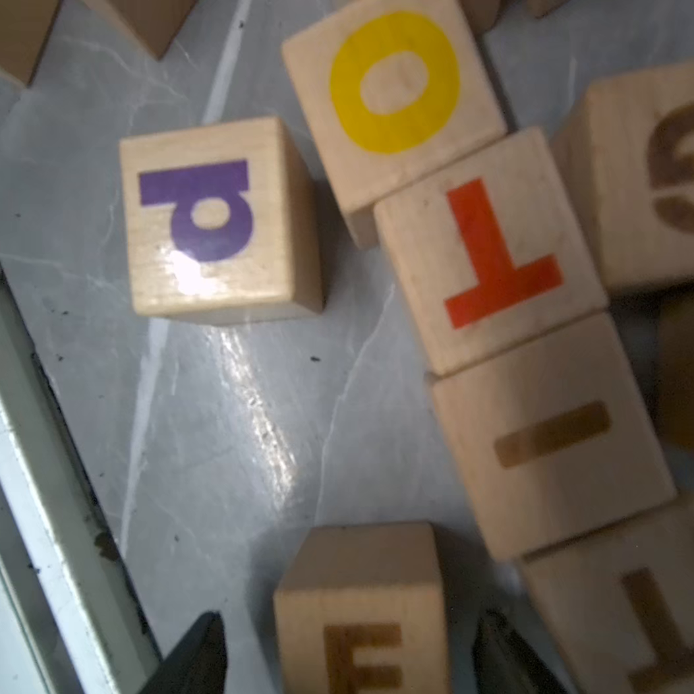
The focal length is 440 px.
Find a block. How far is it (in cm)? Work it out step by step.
Location: (358, 599)
Endpoints: (279, 651), (446, 639)
Apparent span = sqrt((446 - 279)^2 + (651 - 639)^2) = 167 px
True span: about 2.9 cm
Distance = focal length * true span / apparent span = 440 * 2.9 / 167 = 7.6 cm
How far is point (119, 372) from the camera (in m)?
0.110
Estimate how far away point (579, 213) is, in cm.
7.4
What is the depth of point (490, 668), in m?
0.085
